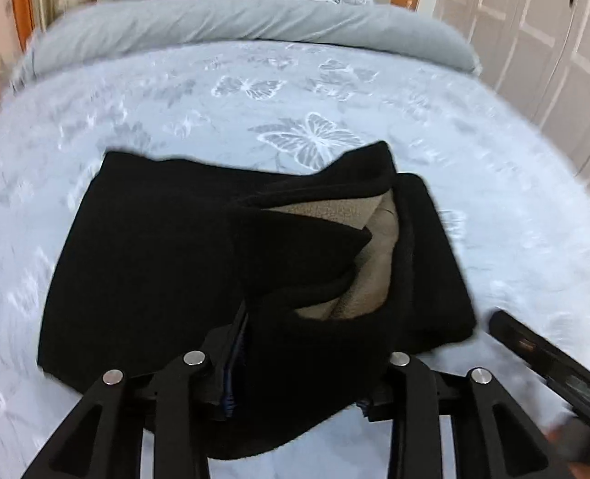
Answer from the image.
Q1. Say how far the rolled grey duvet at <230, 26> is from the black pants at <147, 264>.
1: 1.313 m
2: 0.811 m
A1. 2

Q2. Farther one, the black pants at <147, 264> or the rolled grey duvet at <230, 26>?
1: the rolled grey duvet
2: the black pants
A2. 1

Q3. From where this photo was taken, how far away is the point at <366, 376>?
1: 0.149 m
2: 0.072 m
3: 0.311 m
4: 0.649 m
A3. 2

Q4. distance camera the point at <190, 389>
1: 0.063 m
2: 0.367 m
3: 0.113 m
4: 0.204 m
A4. 1

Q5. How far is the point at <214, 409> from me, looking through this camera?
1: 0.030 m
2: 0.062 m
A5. 2

